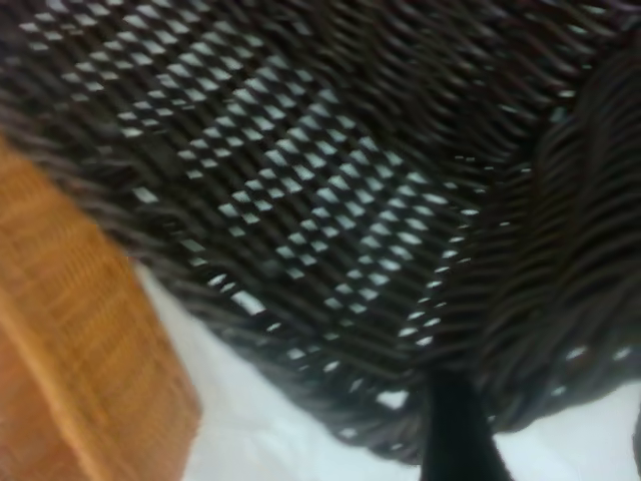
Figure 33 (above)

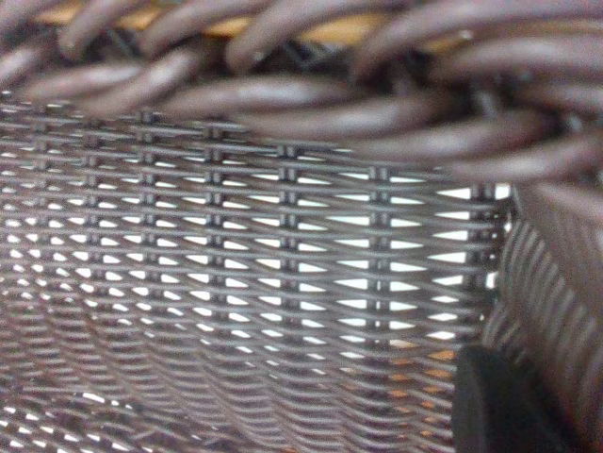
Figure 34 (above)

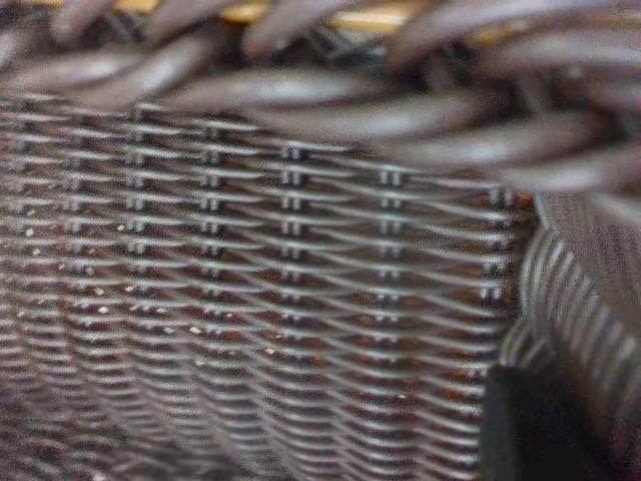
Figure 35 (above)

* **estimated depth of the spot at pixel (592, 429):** 4.7 inches
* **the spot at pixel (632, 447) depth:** 4.2 inches
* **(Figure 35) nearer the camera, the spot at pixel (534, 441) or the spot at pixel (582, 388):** The spot at pixel (534, 441)
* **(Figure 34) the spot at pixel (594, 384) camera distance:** 3.8 inches
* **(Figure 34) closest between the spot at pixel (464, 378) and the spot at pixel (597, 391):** The spot at pixel (597, 391)
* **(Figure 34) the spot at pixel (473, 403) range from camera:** 4.2 inches
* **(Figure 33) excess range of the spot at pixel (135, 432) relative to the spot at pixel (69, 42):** 6.5 inches
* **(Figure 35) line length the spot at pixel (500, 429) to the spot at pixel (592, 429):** 1.0 inches
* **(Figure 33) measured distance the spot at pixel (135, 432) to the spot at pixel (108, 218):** 8.9 inches
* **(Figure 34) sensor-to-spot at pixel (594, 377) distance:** 3.8 inches
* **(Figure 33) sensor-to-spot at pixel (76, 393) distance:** 12.3 inches
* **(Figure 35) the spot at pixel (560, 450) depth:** 3.6 inches
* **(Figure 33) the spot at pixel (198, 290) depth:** 6.7 inches
